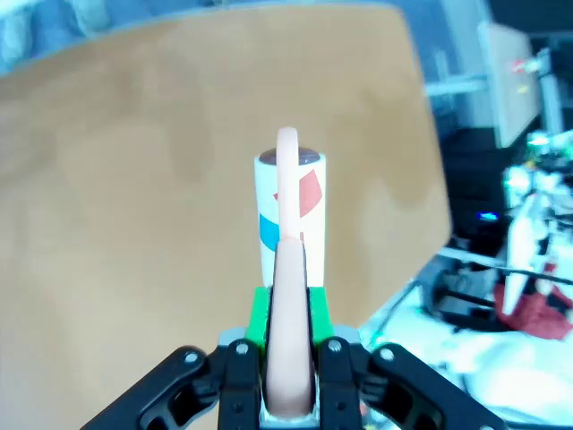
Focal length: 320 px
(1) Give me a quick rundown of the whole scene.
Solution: A black gripper with green pads is over a tan tabletop, with a pale pink handle-like piece in line with it. Beyond that is a white cylinder with red and blue shapes printed on it. Off the right edge of the table there's a cluttered area with dark equipment, cables and a red item.
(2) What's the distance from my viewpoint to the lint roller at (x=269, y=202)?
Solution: 169 mm
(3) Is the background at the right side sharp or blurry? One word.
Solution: Blurry
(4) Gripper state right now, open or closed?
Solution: It's closed around the pale pink handle-like piece.
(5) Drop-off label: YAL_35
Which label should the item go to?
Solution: It should go to YAL_35.
